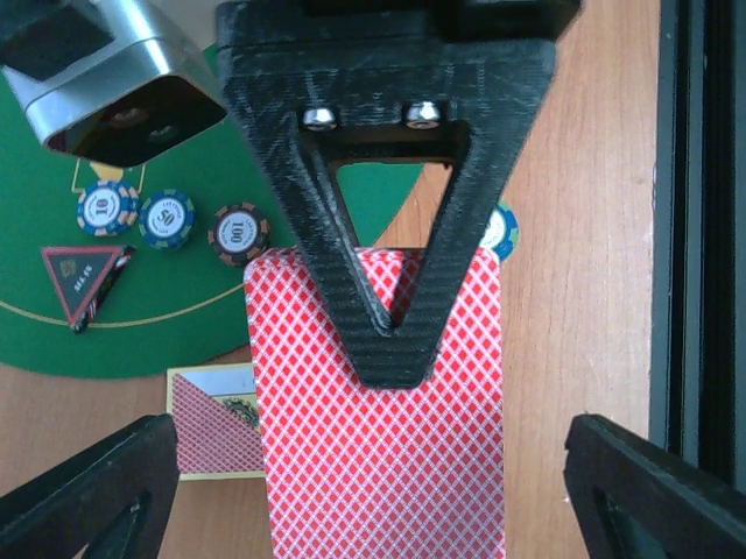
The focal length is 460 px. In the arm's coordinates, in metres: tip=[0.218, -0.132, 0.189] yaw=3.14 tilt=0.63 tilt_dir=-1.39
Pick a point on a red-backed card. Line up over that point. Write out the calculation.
Red-backed card: at (381, 474)
Spot straight below the gripper: (414, 395)
Offset right in the picture ~ 0.005 m (as if seen from straight overhead; perspective puts the point's pixel left of the landing spot)
Offset up in the picture ~ 0.001 m
Picture right, in the arm's axes = (cos(yaw), sin(yaw)) = (cos(3.14), sin(3.14)) = (-1.000, 0.002)
Picture up, in the arm's axes = (-sin(yaw), cos(yaw)) = (-0.002, -1.000)
Move = offset right * picture right + offset up * picture up = 0.005 * (-1.000, 0.002) + 0.001 * (-0.002, -1.000) = (-0.005, -0.001) m
Target = tip + move = (0.218, -0.132) + (-0.005, -0.001) = (0.213, -0.133) m
Length of the move = sqrt((-0.005)**2 + (-0.001)**2) = 0.005 m
Lined up to begin with (within 0.02 m)? 0.005 < 0.02, so yes
